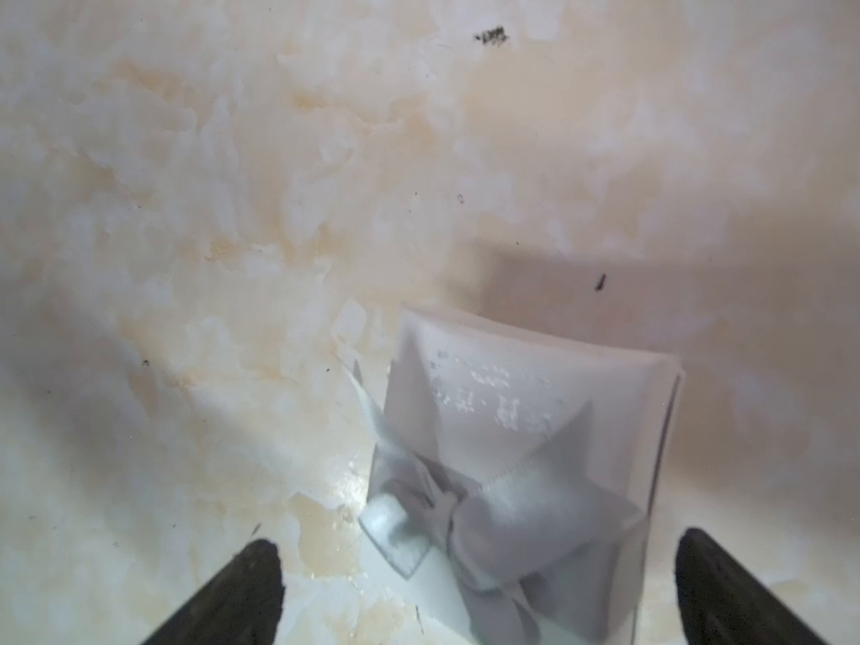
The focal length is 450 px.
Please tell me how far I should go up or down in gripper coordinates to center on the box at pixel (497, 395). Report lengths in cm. 2.1cm up.
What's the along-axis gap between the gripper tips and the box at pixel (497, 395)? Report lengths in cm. 2.7cm.
